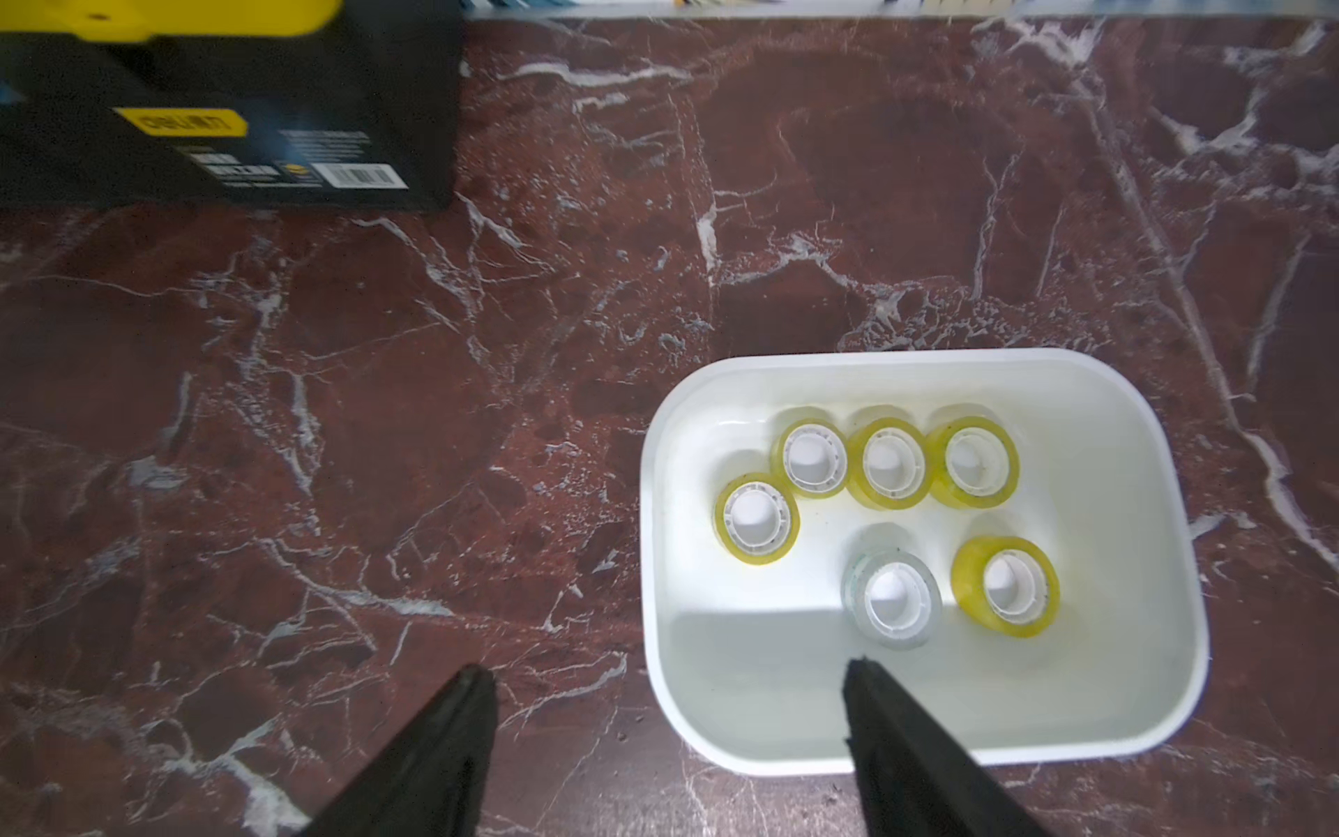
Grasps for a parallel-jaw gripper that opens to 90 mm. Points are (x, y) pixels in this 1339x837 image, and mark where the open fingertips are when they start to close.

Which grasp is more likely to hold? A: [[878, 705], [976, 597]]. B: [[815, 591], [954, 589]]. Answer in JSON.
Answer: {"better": "B", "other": "slips"}

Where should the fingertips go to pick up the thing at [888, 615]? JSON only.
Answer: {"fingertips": [[849, 640], [916, 550]]}

